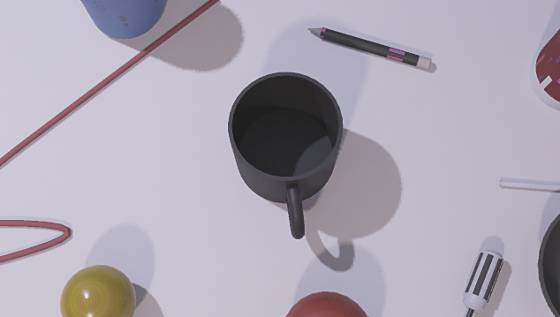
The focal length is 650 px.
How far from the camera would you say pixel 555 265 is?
51.8 centimetres

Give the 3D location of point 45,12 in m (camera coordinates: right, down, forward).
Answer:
(-0.216, -0.134, 0.592)

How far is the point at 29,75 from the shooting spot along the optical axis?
1.886 feet

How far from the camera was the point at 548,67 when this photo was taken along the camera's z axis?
20.80 inches

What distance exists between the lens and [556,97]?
54.2cm

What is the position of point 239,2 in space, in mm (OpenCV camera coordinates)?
(-37, -142, 592)

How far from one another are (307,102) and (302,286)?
0.483 ft

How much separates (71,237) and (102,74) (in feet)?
0.479

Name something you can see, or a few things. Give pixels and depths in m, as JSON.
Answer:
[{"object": "mug", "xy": [285, 139], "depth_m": 0.551}, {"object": "ball", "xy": [98, 303], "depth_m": 0.466}, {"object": "pen", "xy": [373, 48], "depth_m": 0.567}]

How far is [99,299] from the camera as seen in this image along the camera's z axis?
0.466m

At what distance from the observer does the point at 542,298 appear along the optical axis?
518 mm

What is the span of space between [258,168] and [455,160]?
163mm

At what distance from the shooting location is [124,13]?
535 millimetres

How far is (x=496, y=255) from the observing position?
20.09 inches

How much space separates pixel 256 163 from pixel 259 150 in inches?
0.46
